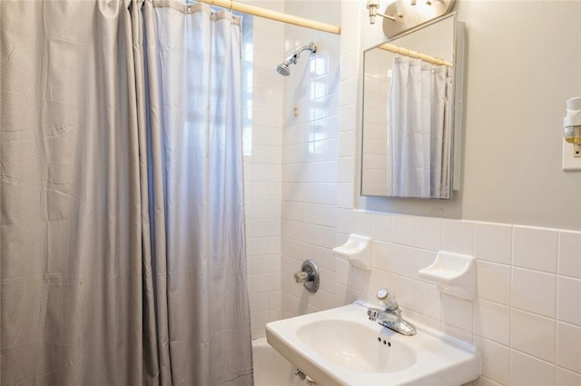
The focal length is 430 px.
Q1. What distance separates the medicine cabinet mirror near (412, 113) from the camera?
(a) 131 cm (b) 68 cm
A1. a

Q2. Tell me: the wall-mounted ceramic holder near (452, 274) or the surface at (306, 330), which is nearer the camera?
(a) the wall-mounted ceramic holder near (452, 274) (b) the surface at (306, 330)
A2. a

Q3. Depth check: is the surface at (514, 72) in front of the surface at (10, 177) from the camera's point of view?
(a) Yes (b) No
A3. a

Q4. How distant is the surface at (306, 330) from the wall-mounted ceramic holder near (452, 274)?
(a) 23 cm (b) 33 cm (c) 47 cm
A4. c

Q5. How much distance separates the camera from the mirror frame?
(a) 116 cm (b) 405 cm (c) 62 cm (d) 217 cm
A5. a

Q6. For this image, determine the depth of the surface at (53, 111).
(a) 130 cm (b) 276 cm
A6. a

